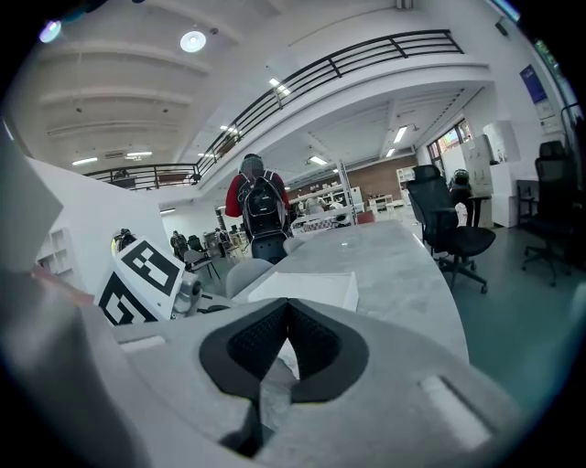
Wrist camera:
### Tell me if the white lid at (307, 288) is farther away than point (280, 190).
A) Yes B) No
B)

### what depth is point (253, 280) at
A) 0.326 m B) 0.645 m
B)

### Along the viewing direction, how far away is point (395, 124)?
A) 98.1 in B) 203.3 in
A)

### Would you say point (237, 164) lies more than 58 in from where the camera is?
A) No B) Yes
B)

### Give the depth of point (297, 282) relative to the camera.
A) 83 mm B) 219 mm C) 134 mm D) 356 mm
D)

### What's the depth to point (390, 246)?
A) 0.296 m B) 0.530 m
B)

